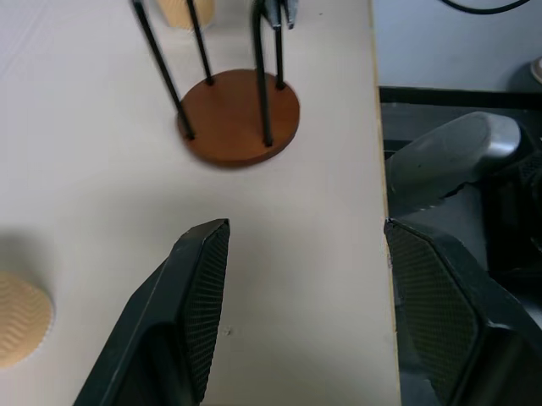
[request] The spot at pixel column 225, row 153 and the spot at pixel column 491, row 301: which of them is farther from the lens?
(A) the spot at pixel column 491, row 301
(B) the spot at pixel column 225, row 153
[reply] B
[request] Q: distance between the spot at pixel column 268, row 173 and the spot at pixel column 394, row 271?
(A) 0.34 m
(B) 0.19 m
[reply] B
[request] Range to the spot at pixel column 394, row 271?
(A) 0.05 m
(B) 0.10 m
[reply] B
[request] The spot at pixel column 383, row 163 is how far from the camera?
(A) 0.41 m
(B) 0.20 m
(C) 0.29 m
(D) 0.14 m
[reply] C
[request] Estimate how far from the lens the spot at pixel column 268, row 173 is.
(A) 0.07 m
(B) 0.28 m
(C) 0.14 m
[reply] B
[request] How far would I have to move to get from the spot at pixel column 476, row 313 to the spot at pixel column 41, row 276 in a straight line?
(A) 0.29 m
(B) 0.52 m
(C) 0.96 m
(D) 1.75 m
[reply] A
